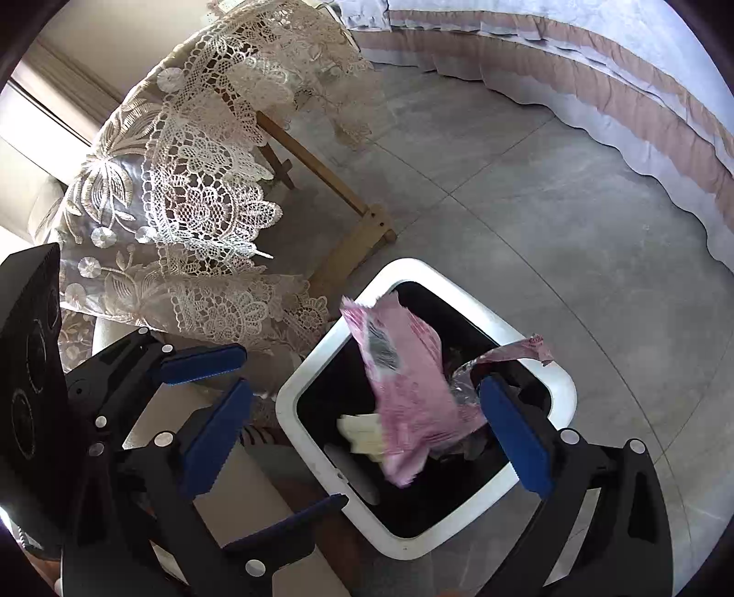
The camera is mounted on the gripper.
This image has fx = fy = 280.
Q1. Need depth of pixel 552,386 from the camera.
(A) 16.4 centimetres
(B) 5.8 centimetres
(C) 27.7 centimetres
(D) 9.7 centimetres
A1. (A)

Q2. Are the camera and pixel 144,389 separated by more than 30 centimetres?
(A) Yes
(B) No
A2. (B)

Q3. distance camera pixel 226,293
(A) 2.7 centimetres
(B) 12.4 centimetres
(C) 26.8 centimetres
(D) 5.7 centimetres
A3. (C)

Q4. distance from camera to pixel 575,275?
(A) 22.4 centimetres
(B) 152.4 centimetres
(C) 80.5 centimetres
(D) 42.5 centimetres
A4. (D)

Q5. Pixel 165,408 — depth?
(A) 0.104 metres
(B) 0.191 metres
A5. (B)

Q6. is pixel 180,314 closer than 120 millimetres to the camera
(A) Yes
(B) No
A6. (B)

